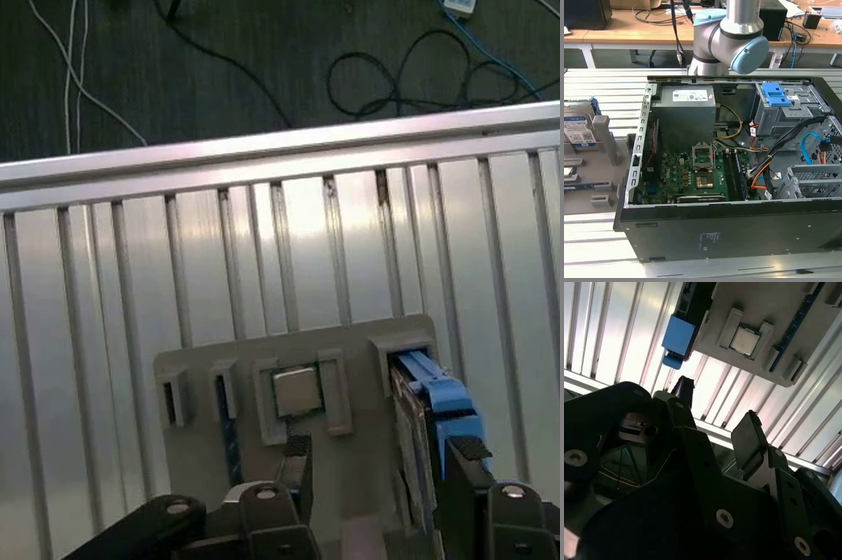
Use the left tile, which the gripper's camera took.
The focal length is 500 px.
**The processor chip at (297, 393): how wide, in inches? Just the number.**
1.2

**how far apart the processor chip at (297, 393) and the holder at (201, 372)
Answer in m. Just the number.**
0.072

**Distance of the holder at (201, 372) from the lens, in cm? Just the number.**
36.0

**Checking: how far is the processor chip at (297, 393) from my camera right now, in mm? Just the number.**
355

